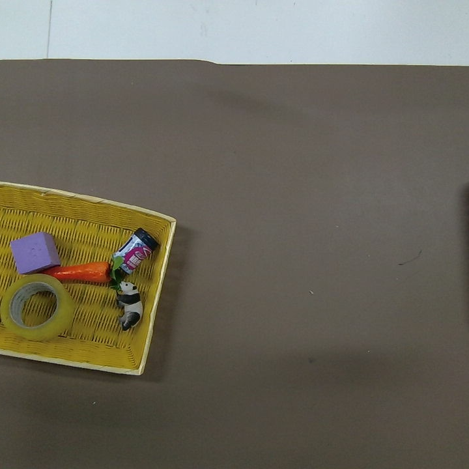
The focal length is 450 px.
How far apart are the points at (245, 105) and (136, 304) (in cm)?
45.4
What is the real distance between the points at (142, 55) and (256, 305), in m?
0.564
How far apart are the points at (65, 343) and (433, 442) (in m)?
0.704
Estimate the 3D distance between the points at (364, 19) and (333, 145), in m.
0.294
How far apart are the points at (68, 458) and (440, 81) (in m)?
1.038
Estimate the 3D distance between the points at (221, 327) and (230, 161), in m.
0.328
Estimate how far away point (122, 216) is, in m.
0.850
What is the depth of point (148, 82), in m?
0.925
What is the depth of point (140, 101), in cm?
92.3
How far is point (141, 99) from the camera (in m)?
0.923
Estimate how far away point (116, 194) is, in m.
0.887
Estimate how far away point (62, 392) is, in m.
0.827
